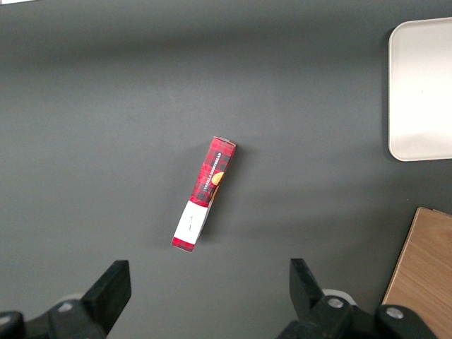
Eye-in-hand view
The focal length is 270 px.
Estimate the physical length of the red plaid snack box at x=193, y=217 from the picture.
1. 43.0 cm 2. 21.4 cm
2. 21.4 cm
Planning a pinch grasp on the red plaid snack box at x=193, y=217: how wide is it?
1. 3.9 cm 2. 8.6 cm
1. 3.9 cm
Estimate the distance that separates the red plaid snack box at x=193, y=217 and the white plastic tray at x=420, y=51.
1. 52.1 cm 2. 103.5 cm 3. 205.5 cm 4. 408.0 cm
1. 52.1 cm
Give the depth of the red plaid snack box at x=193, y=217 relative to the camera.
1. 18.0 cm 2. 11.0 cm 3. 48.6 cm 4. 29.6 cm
3. 48.6 cm
